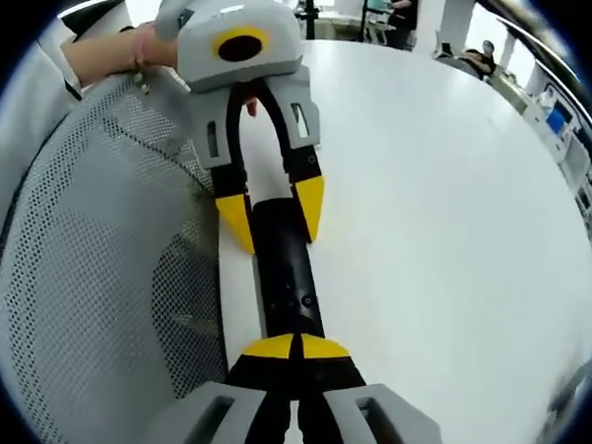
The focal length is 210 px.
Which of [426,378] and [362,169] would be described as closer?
[426,378]

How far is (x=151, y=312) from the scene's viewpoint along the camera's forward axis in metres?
0.113

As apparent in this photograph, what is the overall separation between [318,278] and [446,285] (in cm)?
11.4

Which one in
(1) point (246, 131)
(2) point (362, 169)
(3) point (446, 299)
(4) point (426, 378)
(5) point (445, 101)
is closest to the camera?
(4) point (426, 378)

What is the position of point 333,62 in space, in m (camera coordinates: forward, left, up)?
(0.357, -0.084, 0.358)

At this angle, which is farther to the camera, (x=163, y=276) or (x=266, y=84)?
(x=163, y=276)

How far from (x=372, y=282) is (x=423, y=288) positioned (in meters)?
0.046

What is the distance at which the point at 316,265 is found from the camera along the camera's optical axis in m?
0.155

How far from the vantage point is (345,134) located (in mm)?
226

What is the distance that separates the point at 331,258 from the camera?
0.157m

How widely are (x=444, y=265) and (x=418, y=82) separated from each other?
1.395 feet

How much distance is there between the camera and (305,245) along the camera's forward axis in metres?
0.154

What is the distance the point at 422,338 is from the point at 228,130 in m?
0.208

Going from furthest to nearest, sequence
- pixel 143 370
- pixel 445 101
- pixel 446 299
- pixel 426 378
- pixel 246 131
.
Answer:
1. pixel 445 101
2. pixel 246 131
3. pixel 446 299
4. pixel 426 378
5. pixel 143 370

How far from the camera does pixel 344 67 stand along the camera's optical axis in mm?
341

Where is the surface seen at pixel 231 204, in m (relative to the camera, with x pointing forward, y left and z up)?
(0.137, 0.044, 0.012)

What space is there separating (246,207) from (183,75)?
9.9 centimetres

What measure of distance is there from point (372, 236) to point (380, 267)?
27 millimetres

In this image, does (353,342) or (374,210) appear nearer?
(353,342)

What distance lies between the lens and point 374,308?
136 millimetres

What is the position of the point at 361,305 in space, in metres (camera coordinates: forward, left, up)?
(0.138, -0.049, -0.061)

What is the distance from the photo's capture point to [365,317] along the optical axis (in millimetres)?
134

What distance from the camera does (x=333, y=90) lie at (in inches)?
11.15
